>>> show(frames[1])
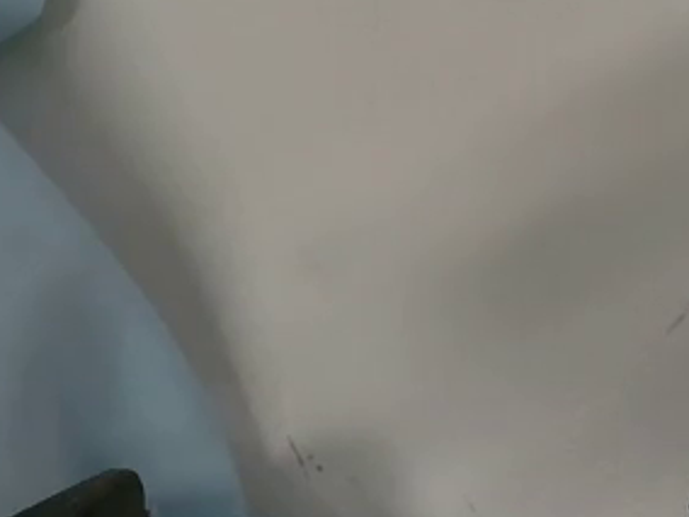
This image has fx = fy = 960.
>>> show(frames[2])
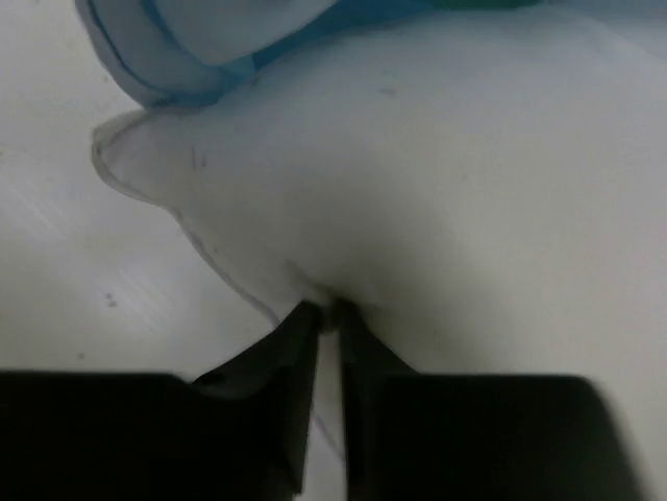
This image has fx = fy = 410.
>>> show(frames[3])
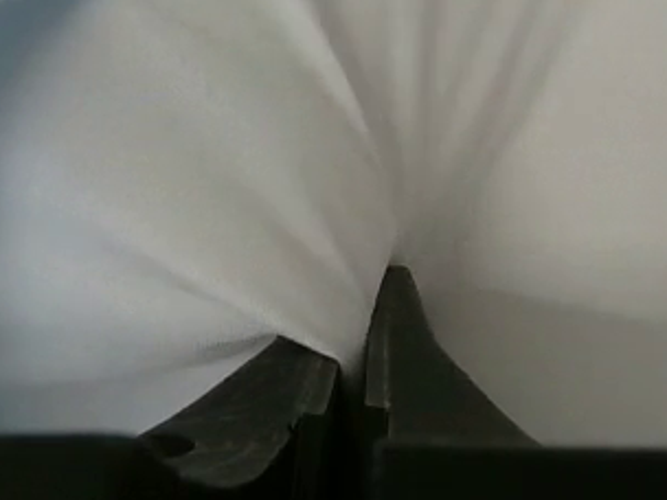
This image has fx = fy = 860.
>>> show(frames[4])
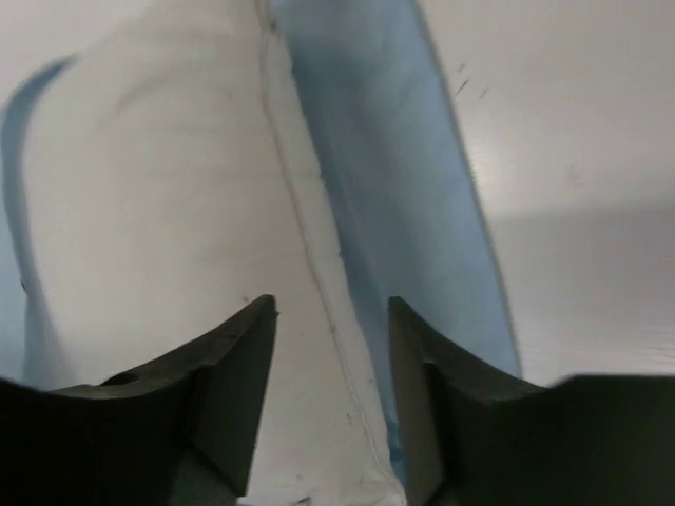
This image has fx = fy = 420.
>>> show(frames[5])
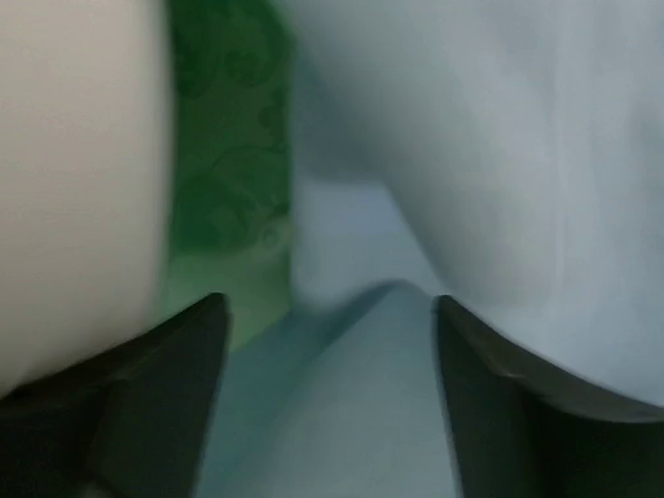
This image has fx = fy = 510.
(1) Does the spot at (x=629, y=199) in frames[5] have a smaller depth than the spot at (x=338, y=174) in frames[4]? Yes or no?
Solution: yes
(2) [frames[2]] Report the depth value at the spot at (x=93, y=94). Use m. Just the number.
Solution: 0.230
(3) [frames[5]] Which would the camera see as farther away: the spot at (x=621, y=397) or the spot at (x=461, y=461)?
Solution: spot at (x=461, y=461)
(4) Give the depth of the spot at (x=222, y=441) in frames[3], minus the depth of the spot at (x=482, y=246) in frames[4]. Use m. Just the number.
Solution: -0.192
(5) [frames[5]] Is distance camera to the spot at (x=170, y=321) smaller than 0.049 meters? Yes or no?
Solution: no
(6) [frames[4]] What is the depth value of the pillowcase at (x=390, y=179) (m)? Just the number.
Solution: 0.293
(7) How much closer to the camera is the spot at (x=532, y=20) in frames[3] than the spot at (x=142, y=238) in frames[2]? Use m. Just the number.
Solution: 0.085
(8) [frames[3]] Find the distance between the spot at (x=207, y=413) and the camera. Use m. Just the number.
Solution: 0.086
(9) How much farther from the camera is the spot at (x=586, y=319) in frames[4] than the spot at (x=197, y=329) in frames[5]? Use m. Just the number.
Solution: 0.128
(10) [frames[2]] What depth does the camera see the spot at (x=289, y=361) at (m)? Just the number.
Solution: 0.084
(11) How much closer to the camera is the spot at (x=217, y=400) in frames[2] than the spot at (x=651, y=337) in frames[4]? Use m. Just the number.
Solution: 0.194
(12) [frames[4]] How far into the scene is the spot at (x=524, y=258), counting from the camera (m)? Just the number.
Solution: 0.260
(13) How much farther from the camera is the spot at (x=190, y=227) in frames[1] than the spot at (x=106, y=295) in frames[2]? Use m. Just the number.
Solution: 0.039
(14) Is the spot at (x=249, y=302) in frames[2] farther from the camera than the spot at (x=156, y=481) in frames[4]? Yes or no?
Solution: yes
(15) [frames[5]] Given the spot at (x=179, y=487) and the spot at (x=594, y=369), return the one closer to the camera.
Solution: spot at (x=179, y=487)
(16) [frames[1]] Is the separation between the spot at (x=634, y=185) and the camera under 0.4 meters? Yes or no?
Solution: yes
